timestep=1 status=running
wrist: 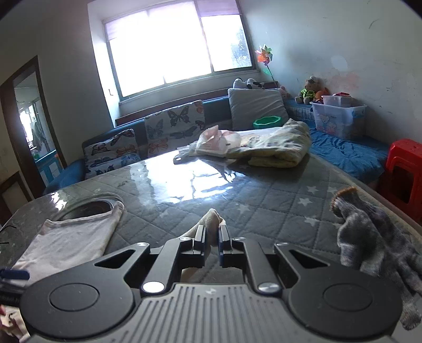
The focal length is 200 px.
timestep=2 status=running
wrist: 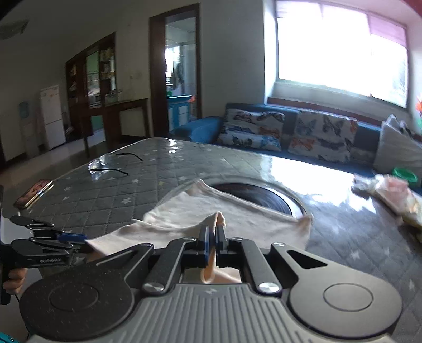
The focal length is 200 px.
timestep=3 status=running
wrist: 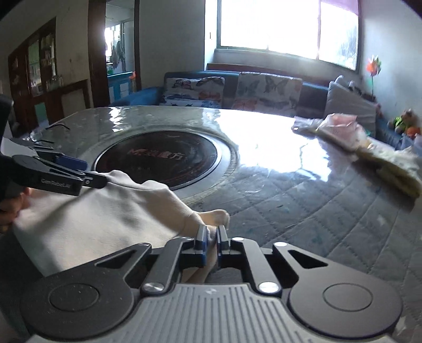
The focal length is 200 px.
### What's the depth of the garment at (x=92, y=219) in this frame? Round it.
~7 inches

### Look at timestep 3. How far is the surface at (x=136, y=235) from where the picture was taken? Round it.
~6 inches

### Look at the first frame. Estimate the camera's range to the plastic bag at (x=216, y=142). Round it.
~20 inches

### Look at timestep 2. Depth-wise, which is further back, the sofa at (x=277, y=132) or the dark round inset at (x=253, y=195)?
the sofa

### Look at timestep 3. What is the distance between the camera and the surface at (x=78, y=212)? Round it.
~7 inches

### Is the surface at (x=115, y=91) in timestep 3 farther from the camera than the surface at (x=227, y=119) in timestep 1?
yes

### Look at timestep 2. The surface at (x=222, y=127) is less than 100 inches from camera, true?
yes

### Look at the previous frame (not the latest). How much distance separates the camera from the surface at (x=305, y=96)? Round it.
~83 inches

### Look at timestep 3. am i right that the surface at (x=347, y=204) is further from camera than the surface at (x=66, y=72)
no

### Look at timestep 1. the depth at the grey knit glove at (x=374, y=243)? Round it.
~6 inches

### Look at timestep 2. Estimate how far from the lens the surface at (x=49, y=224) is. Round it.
~9 inches

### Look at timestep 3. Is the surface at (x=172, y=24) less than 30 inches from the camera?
no

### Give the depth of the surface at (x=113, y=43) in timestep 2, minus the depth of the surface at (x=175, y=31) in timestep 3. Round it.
32 inches

